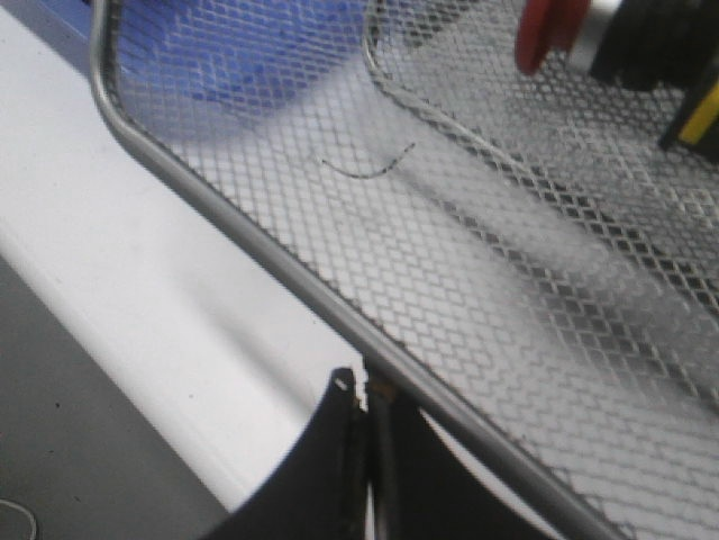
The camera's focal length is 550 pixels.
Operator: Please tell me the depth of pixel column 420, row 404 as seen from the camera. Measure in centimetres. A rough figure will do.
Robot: 9
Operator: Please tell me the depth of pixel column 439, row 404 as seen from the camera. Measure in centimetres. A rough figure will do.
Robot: 9
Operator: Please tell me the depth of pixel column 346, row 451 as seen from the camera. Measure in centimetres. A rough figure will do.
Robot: 8
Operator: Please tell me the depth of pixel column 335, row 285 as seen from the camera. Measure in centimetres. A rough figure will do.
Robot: 21
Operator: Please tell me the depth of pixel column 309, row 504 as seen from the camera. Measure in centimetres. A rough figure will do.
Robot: 7
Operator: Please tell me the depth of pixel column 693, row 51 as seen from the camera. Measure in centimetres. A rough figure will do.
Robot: 13
